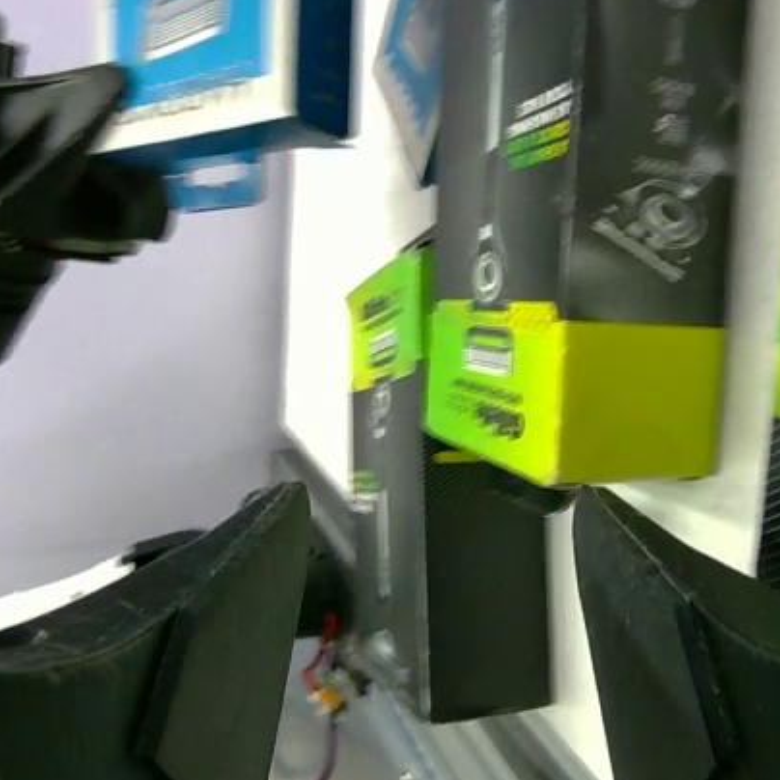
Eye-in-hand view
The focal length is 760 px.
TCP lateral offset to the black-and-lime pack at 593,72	4.1 centimetres to the right
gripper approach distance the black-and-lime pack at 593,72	10.0 centimetres
